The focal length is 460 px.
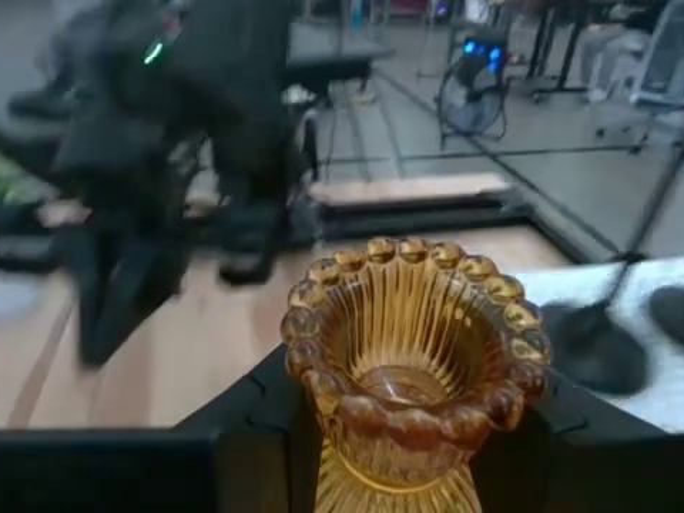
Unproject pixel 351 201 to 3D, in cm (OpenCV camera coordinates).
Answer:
(1.4, -7.9, 67.4)

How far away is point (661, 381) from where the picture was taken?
23.8 centimetres

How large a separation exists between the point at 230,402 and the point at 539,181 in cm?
319.1

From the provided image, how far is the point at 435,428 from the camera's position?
64mm

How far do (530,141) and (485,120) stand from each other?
410 millimetres

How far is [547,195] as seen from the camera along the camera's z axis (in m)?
2.775

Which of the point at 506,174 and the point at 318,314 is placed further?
the point at 506,174

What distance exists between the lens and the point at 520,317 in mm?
78

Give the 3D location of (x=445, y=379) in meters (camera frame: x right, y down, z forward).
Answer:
(0.021, 0.025, 0.092)

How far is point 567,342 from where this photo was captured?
249 mm

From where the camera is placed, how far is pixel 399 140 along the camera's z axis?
11.196ft

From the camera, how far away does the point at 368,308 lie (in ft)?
0.297

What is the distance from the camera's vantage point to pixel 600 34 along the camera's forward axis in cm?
385.9

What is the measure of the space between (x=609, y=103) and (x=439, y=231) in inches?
157.92

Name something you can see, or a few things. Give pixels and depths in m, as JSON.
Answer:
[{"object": "amber holder", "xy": [409, 362], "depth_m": 0.095}]

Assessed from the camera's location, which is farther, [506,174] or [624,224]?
[506,174]

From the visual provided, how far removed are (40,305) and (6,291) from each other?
36 millimetres

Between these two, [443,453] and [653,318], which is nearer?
[443,453]
